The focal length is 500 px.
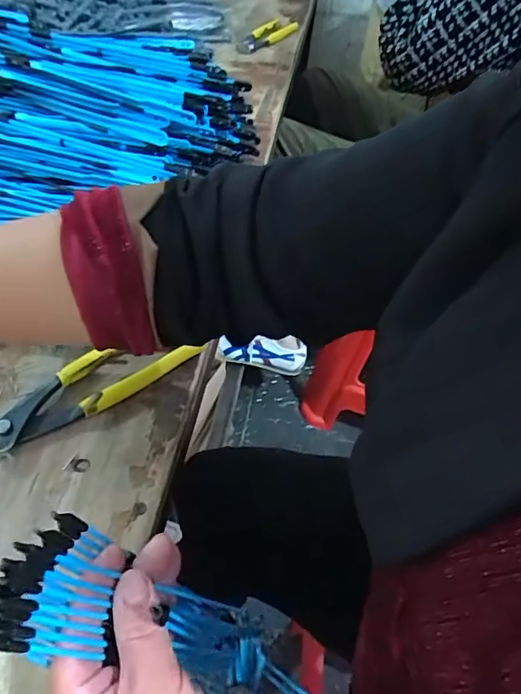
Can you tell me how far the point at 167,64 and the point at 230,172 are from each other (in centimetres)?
28.1

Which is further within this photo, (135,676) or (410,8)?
(410,8)

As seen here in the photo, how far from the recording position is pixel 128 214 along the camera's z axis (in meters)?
0.247

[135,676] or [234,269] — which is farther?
[234,269]

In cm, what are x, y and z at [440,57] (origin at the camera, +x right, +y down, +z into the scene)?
(25.2, -40.6, 69.9)

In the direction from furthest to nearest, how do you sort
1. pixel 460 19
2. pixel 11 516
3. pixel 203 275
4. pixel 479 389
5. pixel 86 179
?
pixel 460 19 > pixel 86 179 > pixel 11 516 > pixel 203 275 > pixel 479 389

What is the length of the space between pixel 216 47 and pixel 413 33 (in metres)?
0.307

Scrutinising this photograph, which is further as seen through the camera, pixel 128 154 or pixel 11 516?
pixel 128 154

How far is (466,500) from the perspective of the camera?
0.638ft

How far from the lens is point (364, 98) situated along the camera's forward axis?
101.0cm

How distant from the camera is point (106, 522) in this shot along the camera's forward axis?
1.004 feet

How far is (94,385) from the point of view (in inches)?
14.49

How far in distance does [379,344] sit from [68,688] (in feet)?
0.644

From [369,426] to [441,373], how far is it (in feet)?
0.157

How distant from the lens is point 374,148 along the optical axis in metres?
0.246

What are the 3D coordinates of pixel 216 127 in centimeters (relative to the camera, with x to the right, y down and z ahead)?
(-4.1, -20.6, 46.6)

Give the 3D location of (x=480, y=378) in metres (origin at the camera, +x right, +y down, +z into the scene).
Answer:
(0.081, 0.011, 0.185)

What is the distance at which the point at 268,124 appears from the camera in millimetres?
664

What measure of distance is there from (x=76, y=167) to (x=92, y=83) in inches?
3.33

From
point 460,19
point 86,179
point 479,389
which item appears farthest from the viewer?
point 460,19

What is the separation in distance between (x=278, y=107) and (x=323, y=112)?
0.963ft

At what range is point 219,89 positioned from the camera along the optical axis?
481mm

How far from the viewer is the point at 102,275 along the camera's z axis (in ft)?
0.813
